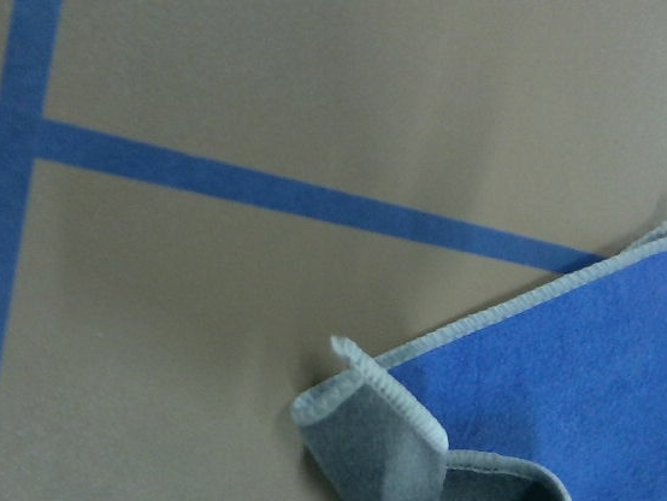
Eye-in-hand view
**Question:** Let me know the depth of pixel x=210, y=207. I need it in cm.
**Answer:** 15.7 cm

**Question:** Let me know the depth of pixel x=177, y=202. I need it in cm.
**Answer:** 15.4 cm

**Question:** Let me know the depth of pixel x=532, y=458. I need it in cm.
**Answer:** 20.6 cm

